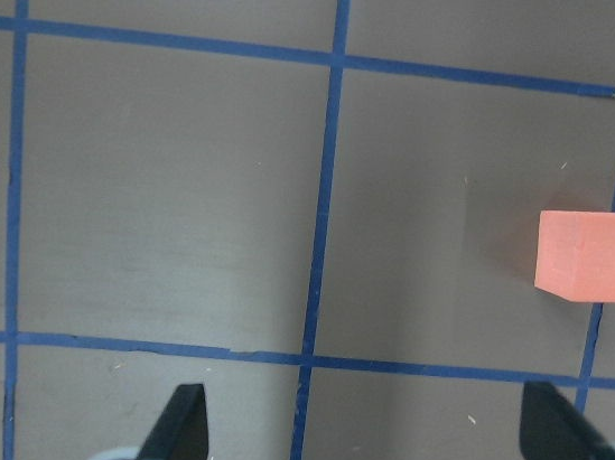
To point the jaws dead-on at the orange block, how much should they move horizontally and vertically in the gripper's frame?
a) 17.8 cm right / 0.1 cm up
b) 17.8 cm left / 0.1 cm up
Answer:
a)
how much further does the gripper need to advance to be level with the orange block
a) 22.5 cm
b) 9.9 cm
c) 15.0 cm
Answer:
a)
